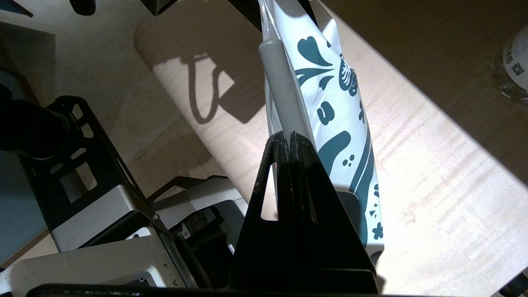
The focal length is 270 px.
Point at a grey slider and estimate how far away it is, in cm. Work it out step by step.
Pixel: (285, 99)
Edge pixels: (272, 94), (296, 87)
Size in pixels = sqrt((296 - 272)^2 + (94 - 87)^2) = 25 px
True size: about 1.2 cm
Distance from the camera = focal length * true size / size in pixels = 270 * 1.2 / 25 = 13.0 cm
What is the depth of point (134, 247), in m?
0.38
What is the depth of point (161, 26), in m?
0.36
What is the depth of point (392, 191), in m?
0.25
